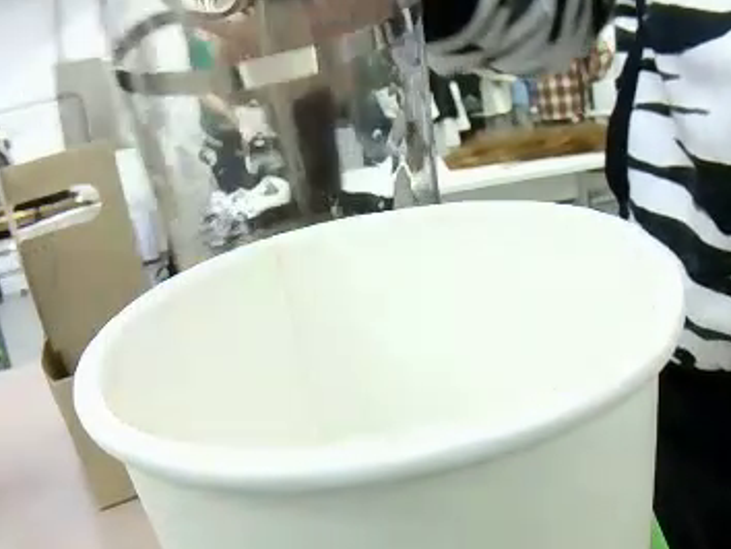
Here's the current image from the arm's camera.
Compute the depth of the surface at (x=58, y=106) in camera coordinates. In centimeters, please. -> Roughly 567.1 centimetres
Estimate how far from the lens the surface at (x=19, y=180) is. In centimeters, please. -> Roughly 45.5 centimetres
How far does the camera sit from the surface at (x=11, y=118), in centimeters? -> Roughly 550.7 centimetres
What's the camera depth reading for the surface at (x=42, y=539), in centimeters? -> Roughly 42.0 centimetres
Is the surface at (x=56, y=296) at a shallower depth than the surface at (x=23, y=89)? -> Yes
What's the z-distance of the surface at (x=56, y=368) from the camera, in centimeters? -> Roughly 53.5 centimetres
